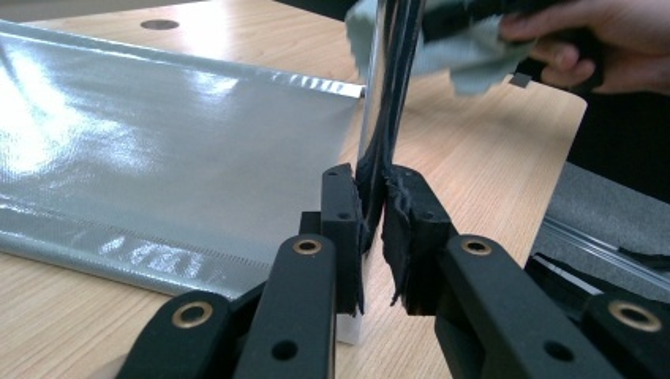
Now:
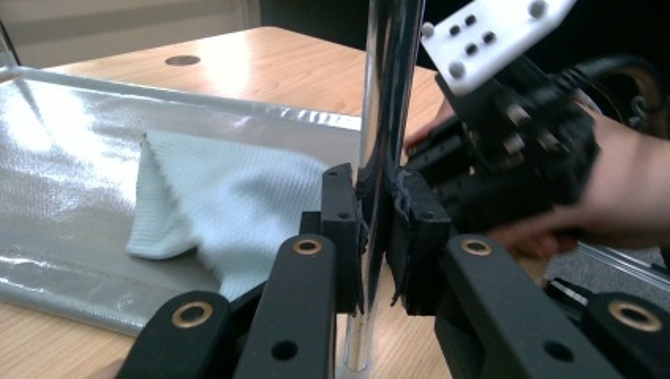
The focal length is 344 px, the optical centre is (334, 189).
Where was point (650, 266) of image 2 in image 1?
[617, 249]
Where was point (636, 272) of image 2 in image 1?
[603, 254]
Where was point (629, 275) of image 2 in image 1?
[598, 258]
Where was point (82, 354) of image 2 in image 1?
[67, 296]
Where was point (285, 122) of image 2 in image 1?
[276, 85]
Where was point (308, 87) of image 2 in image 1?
[298, 55]
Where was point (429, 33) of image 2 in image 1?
out of view
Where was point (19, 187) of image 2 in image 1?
out of view
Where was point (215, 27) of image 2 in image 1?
out of view
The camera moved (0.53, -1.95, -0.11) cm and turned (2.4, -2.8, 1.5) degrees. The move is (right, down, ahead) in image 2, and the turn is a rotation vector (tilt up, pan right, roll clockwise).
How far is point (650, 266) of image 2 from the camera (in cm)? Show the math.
Match in image 1: (617, 249)
Lens distortion: small
Without the rotation = (617, 249) rotated by (-2.4, 2.8, -1.5) degrees = (651, 259)
Shift in y = 259 - 266 = -7 px, too small to triangulate
Depth by eye: about 112.5 cm
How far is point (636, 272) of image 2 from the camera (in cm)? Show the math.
Match in image 1: (603, 254)
Lens distortion: small
Without the rotation = (603, 254) rotated by (-2.4, 2.8, -1.5) degrees = (636, 264)
Shift in y = 264 - 272 = -8 px, too small to triangulate
Depth by eye: about 110.1 cm
